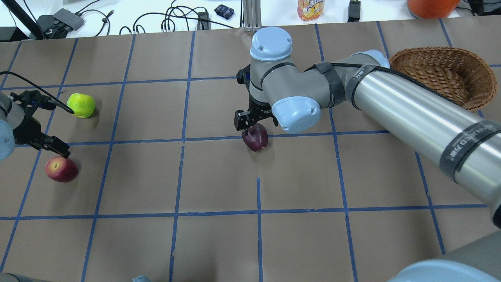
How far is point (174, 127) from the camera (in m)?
0.913
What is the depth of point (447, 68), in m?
0.936
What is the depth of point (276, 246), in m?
0.745
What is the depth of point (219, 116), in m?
0.921
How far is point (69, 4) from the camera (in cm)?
130.9
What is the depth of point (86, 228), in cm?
79.5
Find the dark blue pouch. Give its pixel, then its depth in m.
(225, 12), 1.209 m
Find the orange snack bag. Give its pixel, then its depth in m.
(307, 9), 1.144 m
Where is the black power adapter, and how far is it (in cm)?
(204, 21), 117.2 cm
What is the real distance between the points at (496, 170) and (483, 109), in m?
0.774
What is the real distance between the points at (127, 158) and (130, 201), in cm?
14.4
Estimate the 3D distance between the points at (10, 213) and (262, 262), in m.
0.770
